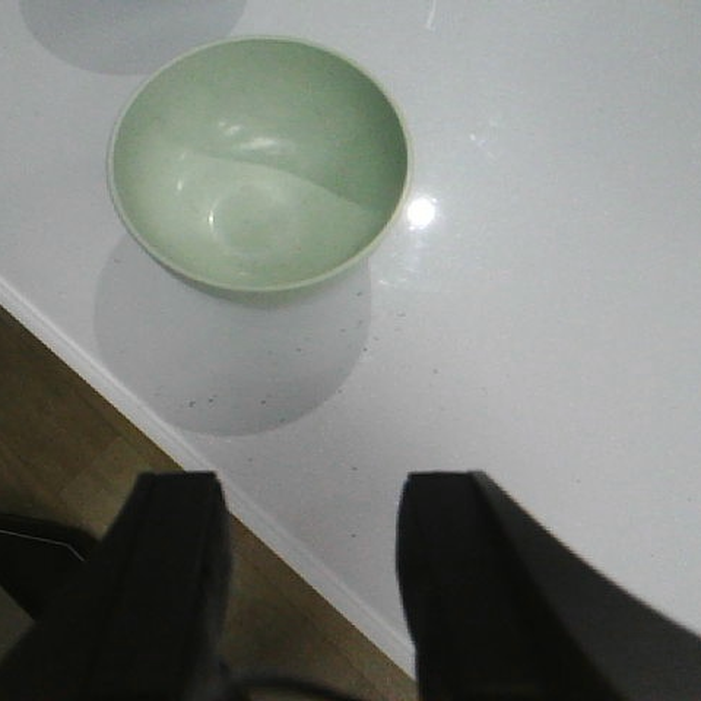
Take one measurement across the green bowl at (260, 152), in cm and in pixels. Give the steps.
Real span ≈ 12.9 cm
Opposite edges: (110, 164), (406, 164)
Apparent span = 406 − 110 = 296 px
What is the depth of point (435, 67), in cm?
41.0
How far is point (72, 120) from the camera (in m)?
0.397
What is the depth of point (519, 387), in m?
0.341
